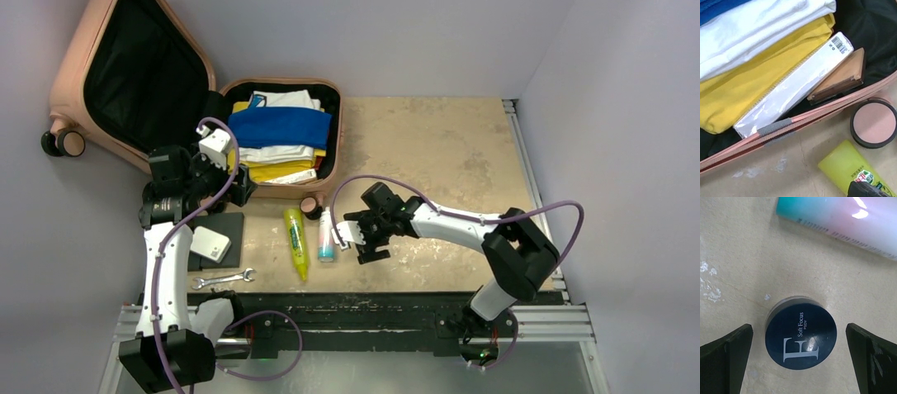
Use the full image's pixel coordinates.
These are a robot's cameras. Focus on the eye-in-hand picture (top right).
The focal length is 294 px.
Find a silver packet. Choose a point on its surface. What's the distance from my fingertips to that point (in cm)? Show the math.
Where the fingertips would meet: at (764, 187), depth ≈ 14.8 cm
Silver packet: at (793, 86), depth ≈ 32.8 cm
Forward = object depth − fingertip depth = 32.8 − 14.8 = 18.0 cm
Right of the fingertips ≈ 2.3 cm
Down from the fingertips ≈ -8.4 cm
Straight-line distance = √(forward² + right² + down²) = √(18.0² + 2.3² + (-8.4)²) = 20.0 cm
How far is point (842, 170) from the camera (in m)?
0.336
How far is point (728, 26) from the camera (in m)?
0.294
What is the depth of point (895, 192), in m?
0.366
